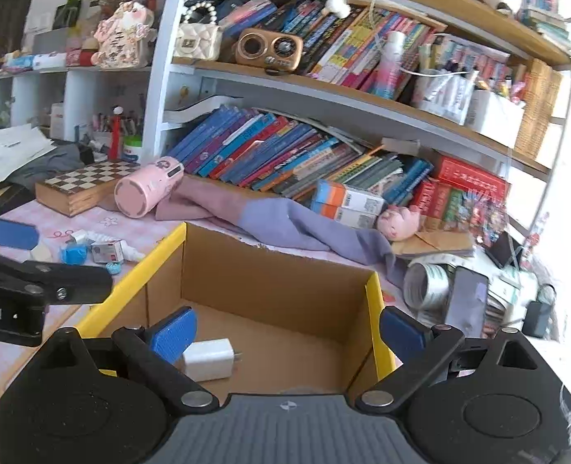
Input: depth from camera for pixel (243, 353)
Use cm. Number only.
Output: 33.7
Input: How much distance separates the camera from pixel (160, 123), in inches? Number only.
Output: 25.2
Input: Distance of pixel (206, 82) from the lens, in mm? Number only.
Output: 829
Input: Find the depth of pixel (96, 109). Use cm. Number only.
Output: 86.0
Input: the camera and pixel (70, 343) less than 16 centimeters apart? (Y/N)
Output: Y
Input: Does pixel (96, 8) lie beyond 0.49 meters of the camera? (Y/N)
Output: Y
